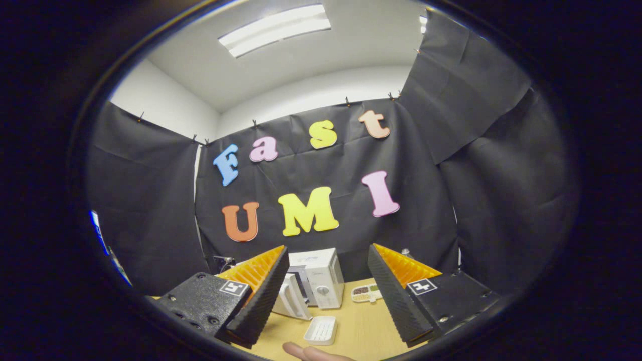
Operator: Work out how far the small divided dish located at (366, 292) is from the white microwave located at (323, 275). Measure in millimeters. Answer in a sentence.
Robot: The segment joining the small divided dish located at (366, 292) and the white microwave located at (323, 275) has a length of 272 millimeters.
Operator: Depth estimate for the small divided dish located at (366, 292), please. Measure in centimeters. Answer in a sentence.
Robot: The small divided dish located at (366, 292) lies at roughly 53.3 centimeters from the camera.
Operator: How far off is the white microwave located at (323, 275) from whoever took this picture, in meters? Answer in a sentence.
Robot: The camera is separated from the white microwave located at (323, 275) by 0.474 meters.
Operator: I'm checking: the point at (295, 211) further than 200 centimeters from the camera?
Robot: no
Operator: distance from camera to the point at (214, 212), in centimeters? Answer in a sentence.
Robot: The point at (214, 212) sits 95.1 centimeters from the camera.
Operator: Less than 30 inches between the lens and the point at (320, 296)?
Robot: yes
